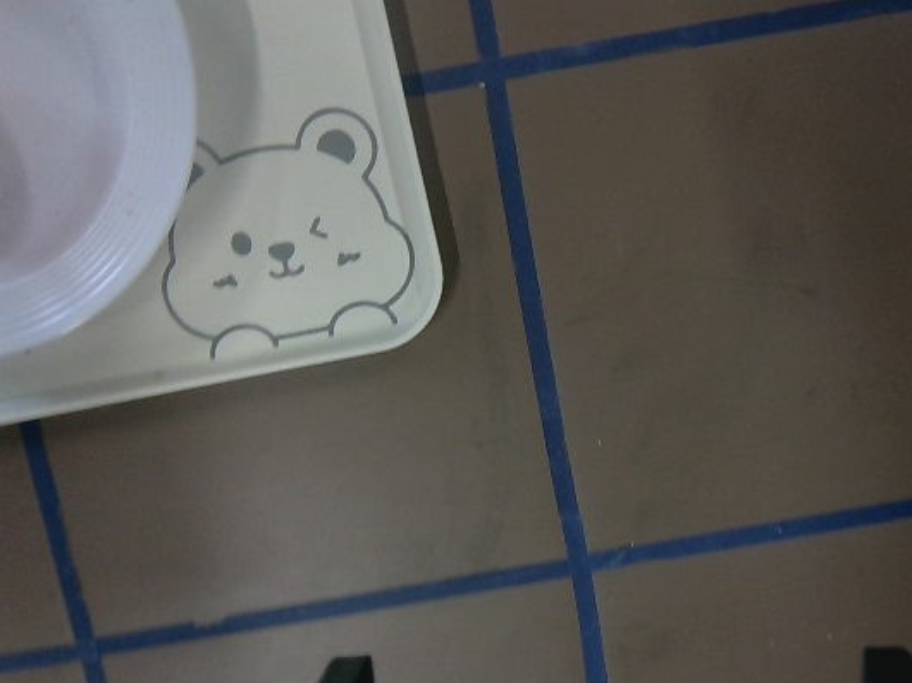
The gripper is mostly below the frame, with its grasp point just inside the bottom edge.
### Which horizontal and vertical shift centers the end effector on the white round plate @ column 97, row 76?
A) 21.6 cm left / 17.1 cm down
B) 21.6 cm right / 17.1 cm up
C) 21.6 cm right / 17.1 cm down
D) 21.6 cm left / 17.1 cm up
D)

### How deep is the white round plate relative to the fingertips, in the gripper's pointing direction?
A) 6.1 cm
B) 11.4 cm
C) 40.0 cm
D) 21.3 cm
D)

